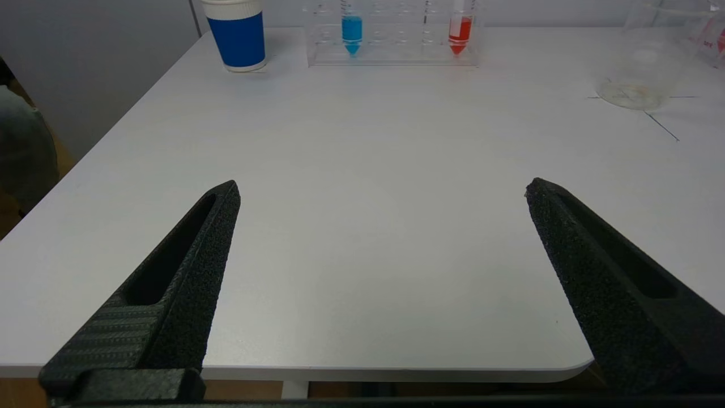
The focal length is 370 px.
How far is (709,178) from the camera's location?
329 mm

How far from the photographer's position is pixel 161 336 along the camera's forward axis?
0.227 ft

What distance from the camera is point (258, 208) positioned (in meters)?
0.307

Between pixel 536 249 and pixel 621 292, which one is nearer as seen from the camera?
pixel 621 292

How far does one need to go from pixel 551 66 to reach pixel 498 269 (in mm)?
398

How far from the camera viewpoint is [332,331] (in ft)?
0.741

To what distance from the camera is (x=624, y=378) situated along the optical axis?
75mm

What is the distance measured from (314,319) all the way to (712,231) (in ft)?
1.020

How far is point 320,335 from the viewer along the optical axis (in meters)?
0.224

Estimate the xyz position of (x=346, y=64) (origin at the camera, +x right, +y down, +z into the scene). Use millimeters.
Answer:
(-18, -200, 532)

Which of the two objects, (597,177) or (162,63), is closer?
(597,177)

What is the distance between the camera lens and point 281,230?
0.288 metres

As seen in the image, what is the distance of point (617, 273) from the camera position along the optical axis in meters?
0.079

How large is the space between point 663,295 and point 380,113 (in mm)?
369

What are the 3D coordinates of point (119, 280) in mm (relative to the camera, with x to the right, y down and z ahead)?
(-170, 56, 256)

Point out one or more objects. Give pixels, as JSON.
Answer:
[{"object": "clear rack", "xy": [394, 35]}]

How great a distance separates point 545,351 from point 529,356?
1.1 cm
